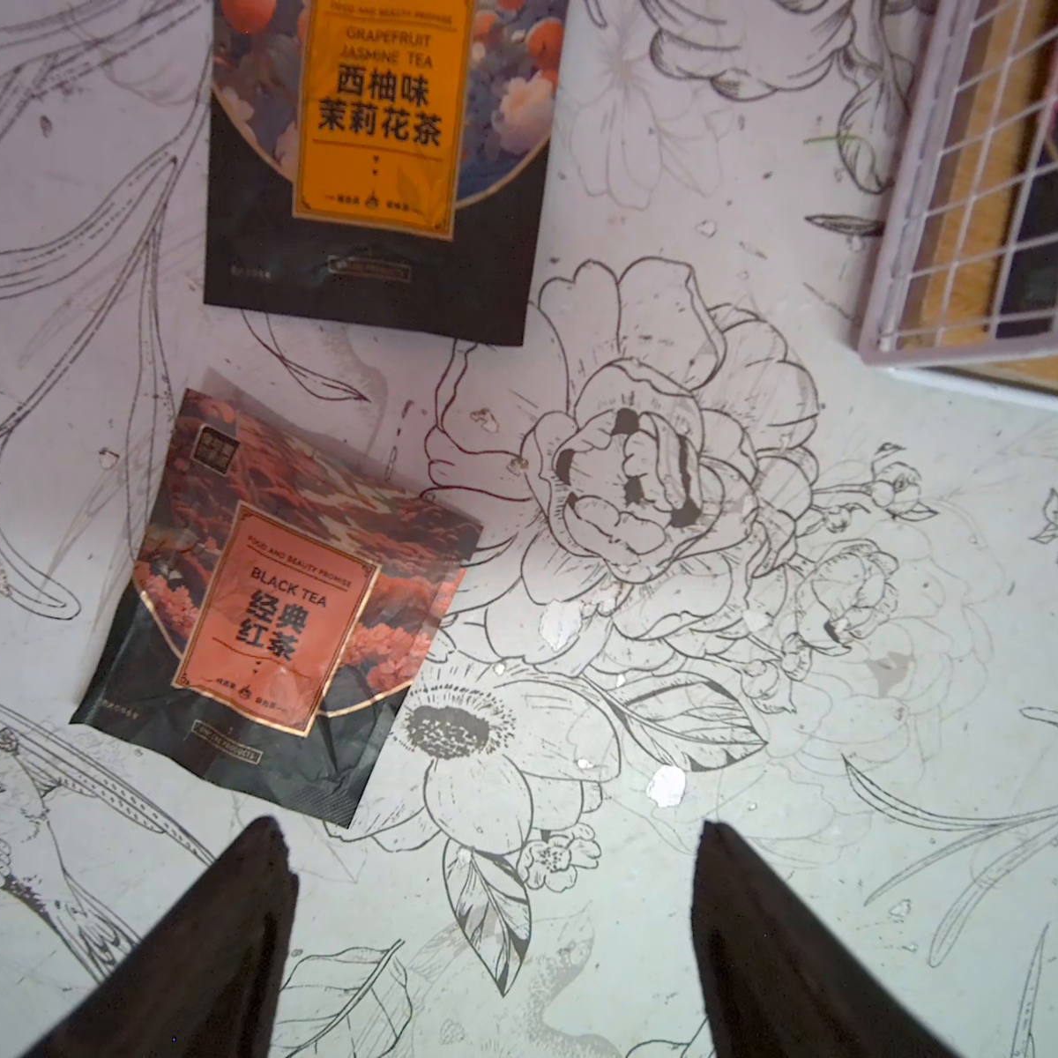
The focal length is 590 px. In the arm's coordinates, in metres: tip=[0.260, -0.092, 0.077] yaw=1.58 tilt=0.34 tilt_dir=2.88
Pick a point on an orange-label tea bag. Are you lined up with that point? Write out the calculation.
Orange-label tea bag: pixel (376, 155)
Where the gripper would land: (473, 675)
Gap right in the image: about -0.021 m
Gap up in the image: about 0.121 m
Image right, in the arm's axes = (cos(yaw), sin(yaw)) = (cos(1.58), sin(1.58)) = (-0.009, 1.000)
Image up, in the arm's axes = (-sin(yaw), cos(yaw)) = (-1.000, -0.009)
Move = gap right * image right + gap up * image up = -0.021 * (-0.009, 1.000) + 0.121 * (-1.000, -0.009) = (-0.121, -0.022) m
Goal = tip + move = (0.260, -0.092) + (-0.121, -0.022) = (0.139, -0.114) m
Length of the move = sqrt((-0.121)^2 + (-0.022)^2) = 0.123 m
Lined up (within 0.02 m)? 0.123 >= 0.02, so no
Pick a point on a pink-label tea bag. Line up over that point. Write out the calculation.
Pink-label tea bag: pixel (280, 605)
Where the gripper would land: (473, 675)
Gap right in the image: about -0.049 m
Gap up in the image: about 0.021 m
Image right, in the arm's axes = (cos(yaw), sin(yaw)) = (cos(1.58), sin(1.58)) = (-0.009, 1.000)
Image up, in the arm's axes = (-sin(yaw), cos(yaw)) = (-1.000, -0.009)
Move = gap right * image right + gap up * image up = -0.049 * (-0.009, 1.000) + 0.021 * (-1.000, -0.009) = (-0.021, -0.049) m
Goal = tip + move = (0.260, -0.092) + (-0.021, -0.049) = (0.239, -0.141) m
Length of the move = sqrt((-0.021)^2 + (-0.049)^2) = 0.053 m
Lined up before moving (within 0.02 m)? 0.053 >= 0.02, so no
